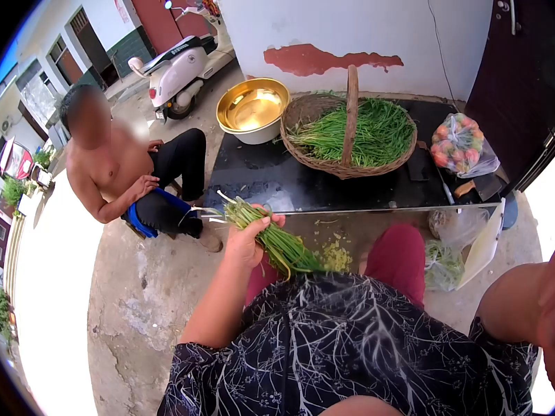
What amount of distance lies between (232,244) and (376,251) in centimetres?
44.4

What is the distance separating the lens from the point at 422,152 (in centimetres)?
66.2

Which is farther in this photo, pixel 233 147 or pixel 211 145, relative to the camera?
pixel 211 145

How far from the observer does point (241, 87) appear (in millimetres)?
771

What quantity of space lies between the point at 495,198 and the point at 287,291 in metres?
0.87

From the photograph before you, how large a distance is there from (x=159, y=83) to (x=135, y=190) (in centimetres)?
134.3

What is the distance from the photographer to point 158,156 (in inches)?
42.67

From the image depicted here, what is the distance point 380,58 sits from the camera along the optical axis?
1209 mm

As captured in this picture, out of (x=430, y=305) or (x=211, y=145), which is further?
(x=211, y=145)

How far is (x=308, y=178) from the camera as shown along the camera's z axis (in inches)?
28.73

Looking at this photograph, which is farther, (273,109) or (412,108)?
(412,108)

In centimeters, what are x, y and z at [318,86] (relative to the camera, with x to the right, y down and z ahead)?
(32.4, -101.1, 154.9)

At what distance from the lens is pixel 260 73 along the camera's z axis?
4.832ft

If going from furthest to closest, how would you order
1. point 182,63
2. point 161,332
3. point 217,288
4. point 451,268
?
point 182,63 → point 161,332 → point 451,268 → point 217,288

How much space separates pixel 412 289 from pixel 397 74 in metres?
1.67

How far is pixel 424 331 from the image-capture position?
18.3cm

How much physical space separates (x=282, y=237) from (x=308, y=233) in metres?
0.71

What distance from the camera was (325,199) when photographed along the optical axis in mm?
682

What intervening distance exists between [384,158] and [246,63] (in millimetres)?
1393

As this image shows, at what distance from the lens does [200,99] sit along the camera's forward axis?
6.331ft

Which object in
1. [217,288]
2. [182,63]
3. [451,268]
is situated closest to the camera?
[217,288]

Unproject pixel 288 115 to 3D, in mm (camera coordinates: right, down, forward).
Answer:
(34, -317, 685)

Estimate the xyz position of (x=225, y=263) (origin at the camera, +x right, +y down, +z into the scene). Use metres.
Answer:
(-0.092, 0.097, 0.357)
